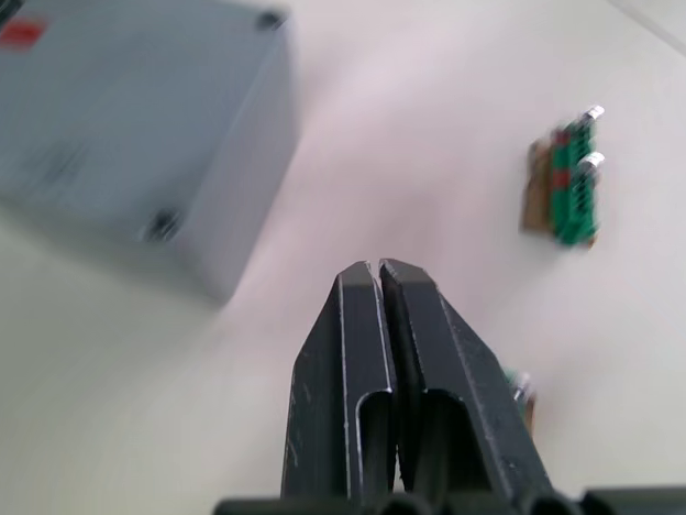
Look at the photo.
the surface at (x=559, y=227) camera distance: 15 centimetres.
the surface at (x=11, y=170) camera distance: 10 centimetres.
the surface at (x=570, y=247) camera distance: 15 centimetres.
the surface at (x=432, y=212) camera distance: 16 centimetres.
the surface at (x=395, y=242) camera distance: 15 centimetres.
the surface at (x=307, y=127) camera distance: 17 centimetres.
